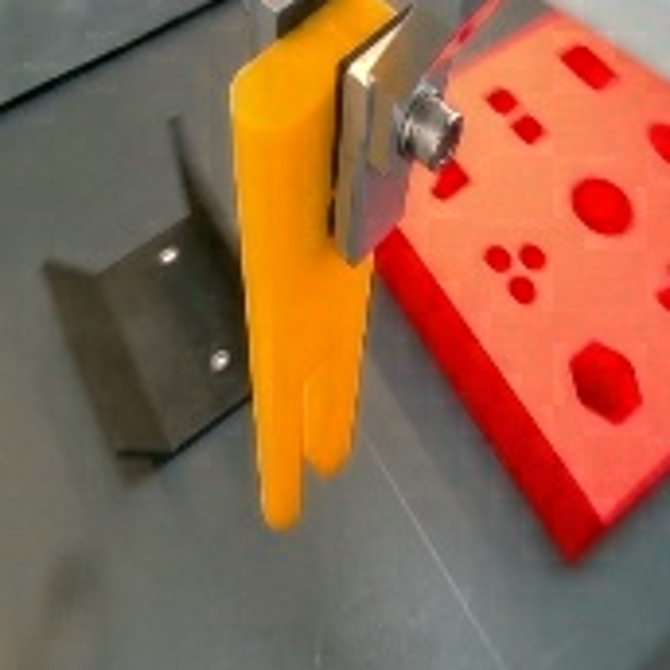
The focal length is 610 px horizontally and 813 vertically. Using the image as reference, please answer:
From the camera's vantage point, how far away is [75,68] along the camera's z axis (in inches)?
19.72

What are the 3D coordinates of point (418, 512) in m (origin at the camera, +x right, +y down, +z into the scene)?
(0.046, 0.075, 0.348)

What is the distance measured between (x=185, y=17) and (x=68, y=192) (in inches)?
6.84

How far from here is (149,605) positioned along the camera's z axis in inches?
12.68

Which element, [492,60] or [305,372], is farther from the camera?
[492,60]

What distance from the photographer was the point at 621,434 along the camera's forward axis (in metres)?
0.316

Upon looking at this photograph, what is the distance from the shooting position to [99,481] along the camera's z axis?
35.1 cm

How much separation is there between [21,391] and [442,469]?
0.863 feet

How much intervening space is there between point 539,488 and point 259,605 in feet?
0.516

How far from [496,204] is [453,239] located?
3.5cm

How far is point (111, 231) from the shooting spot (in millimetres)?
431

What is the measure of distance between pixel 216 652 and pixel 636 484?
21.8 cm

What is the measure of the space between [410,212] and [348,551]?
6.11 inches

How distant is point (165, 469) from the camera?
356 millimetres

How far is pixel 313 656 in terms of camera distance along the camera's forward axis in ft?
1.032

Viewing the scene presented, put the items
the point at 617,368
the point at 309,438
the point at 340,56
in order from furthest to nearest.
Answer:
the point at 617,368
the point at 309,438
the point at 340,56

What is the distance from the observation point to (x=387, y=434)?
0.368 meters

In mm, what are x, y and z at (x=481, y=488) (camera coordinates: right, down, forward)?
(82, 66, 355)

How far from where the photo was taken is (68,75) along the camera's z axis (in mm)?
501

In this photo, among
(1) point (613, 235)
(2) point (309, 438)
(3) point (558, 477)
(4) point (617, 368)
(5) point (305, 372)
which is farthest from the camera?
(1) point (613, 235)

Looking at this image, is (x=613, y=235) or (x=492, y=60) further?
(x=492, y=60)

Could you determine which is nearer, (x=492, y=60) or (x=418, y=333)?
(x=418, y=333)

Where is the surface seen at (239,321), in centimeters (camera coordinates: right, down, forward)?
(-6.2, -0.7, 39.2)
